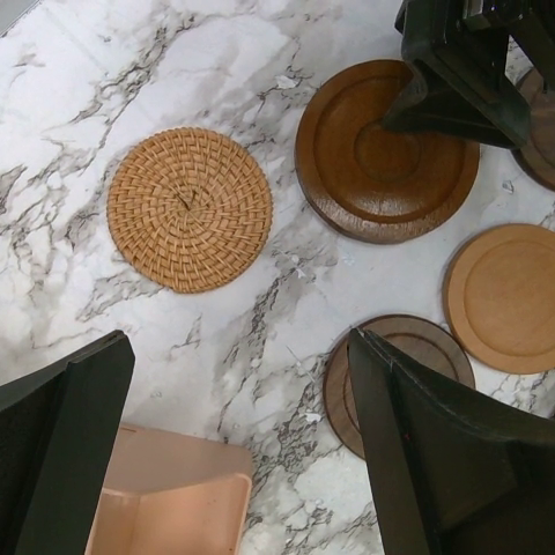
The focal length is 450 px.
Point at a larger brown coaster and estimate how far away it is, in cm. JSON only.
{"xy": [386, 187], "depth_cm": 26.9}
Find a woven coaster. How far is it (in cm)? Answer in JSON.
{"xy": [189, 201], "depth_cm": 27.0}
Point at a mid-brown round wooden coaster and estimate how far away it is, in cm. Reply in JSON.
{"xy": [519, 289], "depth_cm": 26.9}
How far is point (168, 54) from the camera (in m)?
0.281
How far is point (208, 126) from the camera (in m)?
0.279
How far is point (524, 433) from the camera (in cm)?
6.5
